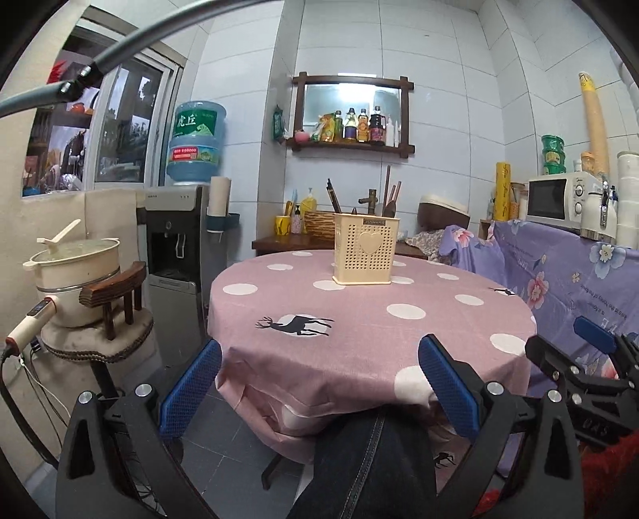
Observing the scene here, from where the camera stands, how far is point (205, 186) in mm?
905

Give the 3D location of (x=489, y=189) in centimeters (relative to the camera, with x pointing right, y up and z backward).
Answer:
(112.1, 51.9, -127.3)

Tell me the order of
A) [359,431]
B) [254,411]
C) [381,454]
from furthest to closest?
[254,411] → [359,431] → [381,454]

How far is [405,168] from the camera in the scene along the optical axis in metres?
1.345

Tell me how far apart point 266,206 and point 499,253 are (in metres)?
1.224

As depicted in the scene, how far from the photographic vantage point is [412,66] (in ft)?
3.759

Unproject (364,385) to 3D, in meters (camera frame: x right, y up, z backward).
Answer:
(0.047, -0.123, -0.234)

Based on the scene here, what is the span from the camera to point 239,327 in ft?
1.071

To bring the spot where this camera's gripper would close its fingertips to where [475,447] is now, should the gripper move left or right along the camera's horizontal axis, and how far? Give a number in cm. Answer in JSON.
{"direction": "right", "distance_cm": 4.2}

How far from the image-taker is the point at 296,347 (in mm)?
289

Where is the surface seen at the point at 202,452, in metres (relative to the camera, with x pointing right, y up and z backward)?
(-0.442, -0.694, -0.642)

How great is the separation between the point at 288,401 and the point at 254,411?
0.250ft

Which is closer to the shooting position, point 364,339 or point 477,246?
point 364,339

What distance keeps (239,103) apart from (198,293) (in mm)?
971

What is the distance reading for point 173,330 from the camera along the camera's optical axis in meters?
1.023

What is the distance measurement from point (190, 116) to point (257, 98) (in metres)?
0.363

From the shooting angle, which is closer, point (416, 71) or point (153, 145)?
point (153, 145)

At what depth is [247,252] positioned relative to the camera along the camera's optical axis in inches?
46.75

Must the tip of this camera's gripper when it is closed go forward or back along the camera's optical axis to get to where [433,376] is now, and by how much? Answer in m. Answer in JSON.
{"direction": "back", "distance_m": 0.037}

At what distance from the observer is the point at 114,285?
14.62 inches

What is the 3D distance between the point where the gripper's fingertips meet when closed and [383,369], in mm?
157

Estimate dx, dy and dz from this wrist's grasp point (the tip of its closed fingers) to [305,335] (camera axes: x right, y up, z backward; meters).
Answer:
(-0.019, -0.056, -0.188)

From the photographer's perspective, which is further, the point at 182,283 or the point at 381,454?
the point at 182,283

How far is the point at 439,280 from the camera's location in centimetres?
62.6

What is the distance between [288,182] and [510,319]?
140.3cm

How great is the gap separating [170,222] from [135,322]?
56.8cm

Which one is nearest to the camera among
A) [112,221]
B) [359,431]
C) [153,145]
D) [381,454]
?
[381,454]
